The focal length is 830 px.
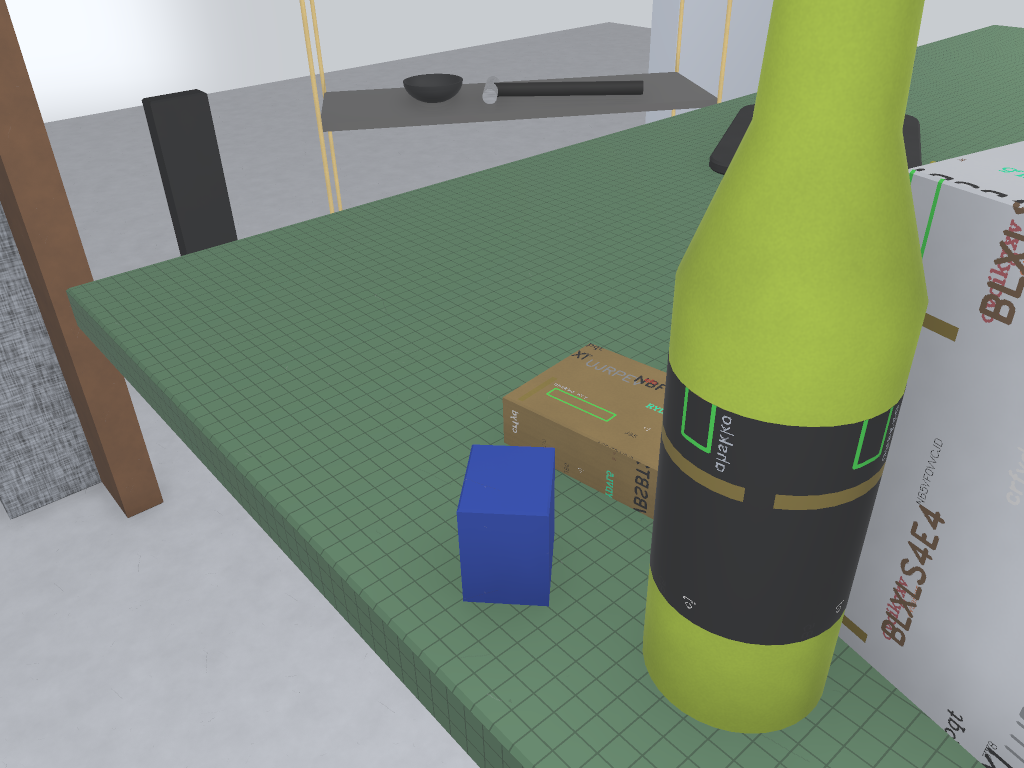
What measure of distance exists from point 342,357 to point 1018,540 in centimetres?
33.5

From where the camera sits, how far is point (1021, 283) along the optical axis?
19.5cm

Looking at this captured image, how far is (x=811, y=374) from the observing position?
0.19m

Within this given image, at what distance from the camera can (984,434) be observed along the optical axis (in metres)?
0.21

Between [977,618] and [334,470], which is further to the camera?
[334,470]

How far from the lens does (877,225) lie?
0.18 meters

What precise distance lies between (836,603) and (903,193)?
11.6 cm

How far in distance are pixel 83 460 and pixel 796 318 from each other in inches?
64.91

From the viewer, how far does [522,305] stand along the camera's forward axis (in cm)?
50.7

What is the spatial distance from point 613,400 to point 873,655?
5.70 inches

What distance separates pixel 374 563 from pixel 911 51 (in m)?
0.24

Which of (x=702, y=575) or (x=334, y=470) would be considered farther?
(x=334, y=470)

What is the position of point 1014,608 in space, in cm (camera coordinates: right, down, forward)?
(13.3, 5.9, 22.0)

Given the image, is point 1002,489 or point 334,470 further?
point 334,470

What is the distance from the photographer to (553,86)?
1552 mm

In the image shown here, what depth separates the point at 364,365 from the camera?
1.476 feet

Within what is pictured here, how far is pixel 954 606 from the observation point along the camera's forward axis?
23.8 centimetres

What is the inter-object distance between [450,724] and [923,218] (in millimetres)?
216

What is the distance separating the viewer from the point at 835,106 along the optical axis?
170mm

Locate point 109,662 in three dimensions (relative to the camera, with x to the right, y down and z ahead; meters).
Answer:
(-0.604, 0.418, 1.248)

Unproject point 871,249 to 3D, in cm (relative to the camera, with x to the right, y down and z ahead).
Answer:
(7.7, -2.9, 17.9)
